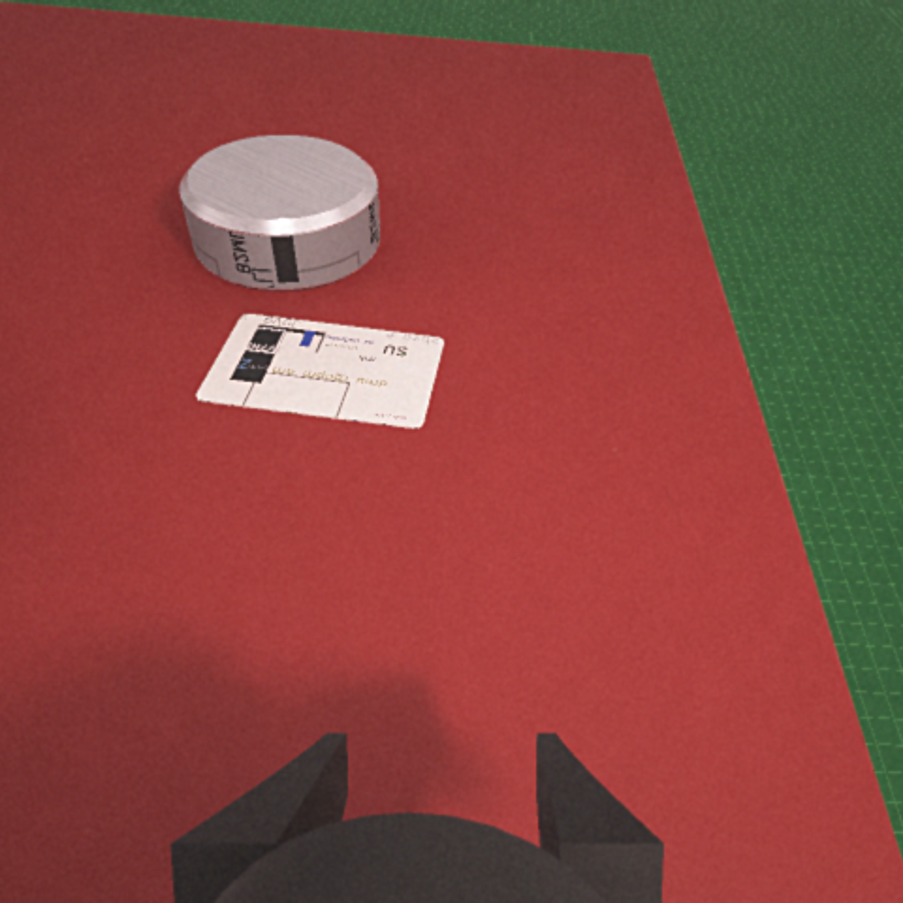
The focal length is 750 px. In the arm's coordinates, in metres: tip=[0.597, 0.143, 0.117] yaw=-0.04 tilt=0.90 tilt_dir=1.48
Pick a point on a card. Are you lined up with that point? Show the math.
Card: pixel (326, 371)
Going straight down, the gripper lands at: (439, 821)
Gap right in the image ≈ -0.053 m
Gap up in the image ≈ 0.165 m
Image right, in the arm's axes = (cos(yaw), sin(yaw)) = (cos(-0.04), sin(-0.04)) = (0.999, -0.040)
Image up, in the arm's axes = (-sin(yaw), cos(yaw)) = (0.040, 0.999)
Move = gap right · image right + gap up · image up = -0.053 · (0.999, -0.040) + 0.165 · (0.040, 0.999) = (-0.046, 0.167) m
New position = tip + move = (0.597, 0.143) + (-0.046, 0.167) = (0.551, 0.310) m
Length of the move = √((-0.046)² + 0.167²) = 0.173 m
Lined up (within 0.02 m)? 0.173 ≥ 0.02, so no
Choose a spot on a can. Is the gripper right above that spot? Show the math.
Can: pixel (281, 211)
Going straight down, the gripper lands at: (439, 821)
Gap right in the image ≈ -0.077 m
Gap up in the image ≈ 0.224 m
Image right, in the arm's axes = (cos(yaw), sin(yaw)) = (cos(-0.04), sin(-0.04)) = (0.999, -0.040)
Image up, in the arm's axes = (-sin(yaw), cos(yaw)) = (0.040, 0.999)
Move = gap right · image right + gap up · image up = -0.077 · (0.999, -0.040) + 0.224 · (0.040, 0.999) = (-0.068, 0.227) m
New position = tip + move = (0.597, 0.143) + (-0.068, 0.227) = (0.529, 0.370) m
Length of the move = √((-0.068)² + 0.227²) = 0.237 m
Lined up (within 0.02 m)? 0.237 ≥ 0.02, so no
